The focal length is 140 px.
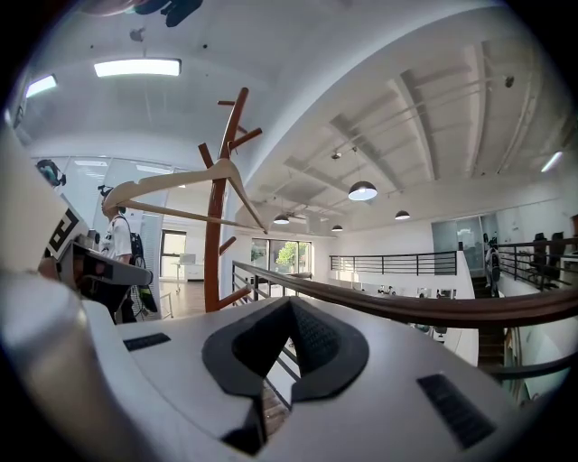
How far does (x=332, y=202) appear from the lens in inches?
215.94

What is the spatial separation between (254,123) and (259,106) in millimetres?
394

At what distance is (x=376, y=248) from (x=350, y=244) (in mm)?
1329

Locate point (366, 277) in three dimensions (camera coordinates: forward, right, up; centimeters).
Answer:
(557.4, 344.3, -214.5)

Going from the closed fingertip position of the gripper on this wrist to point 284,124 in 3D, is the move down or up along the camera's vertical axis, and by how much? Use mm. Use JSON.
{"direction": "up", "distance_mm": 1093}

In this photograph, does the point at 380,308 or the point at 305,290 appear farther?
the point at 305,290

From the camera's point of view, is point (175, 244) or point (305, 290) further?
point (175, 244)

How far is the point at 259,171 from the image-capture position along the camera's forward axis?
163.0 centimetres

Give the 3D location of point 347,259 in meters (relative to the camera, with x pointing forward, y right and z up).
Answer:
(6.576, 2.885, -1.478)

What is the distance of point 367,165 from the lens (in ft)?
10.870

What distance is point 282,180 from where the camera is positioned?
397.4 cm

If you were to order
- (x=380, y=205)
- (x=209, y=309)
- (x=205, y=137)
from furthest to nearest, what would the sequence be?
(x=380, y=205) → (x=205, y=137) → (x=209, y=309)

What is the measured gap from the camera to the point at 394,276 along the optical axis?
15.092 ft

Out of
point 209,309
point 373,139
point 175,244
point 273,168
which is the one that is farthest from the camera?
point 175,244

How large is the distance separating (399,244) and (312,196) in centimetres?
401.6

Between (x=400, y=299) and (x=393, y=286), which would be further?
(x=393, y=286)

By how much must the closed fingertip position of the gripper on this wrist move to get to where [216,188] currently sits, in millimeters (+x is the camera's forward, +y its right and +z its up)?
(176, -163, 150)

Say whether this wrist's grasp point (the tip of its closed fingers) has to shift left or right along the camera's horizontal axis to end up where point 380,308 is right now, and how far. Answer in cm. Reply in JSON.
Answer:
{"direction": "right", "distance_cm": 33.4}

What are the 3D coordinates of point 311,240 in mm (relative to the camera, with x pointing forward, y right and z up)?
(7142, 1087, -531)

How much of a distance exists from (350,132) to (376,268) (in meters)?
5.358

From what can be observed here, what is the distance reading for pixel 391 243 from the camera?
15.997ft

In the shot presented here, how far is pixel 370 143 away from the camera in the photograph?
2.620 meters

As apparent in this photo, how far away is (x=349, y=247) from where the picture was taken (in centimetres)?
654.3

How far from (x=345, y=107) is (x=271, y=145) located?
0.812 meters

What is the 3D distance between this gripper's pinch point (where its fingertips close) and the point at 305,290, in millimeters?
716

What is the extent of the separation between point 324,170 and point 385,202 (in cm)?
307.0

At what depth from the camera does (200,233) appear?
4233 millimetres
